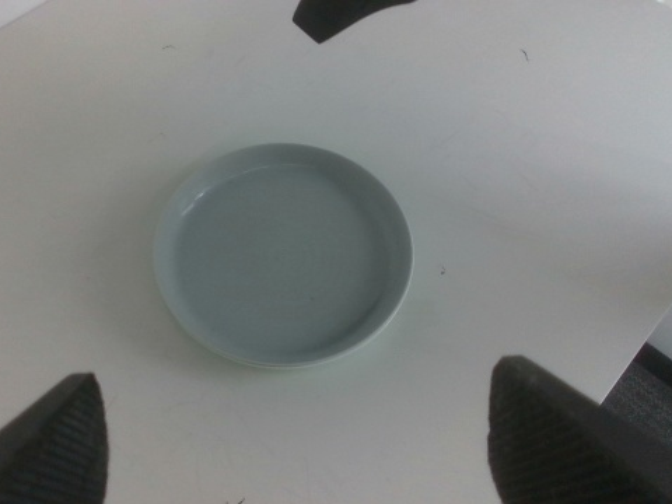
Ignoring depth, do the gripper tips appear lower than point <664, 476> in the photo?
no
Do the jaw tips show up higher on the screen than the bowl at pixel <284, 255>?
no
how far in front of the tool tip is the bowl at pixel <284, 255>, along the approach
35.3 centimeters
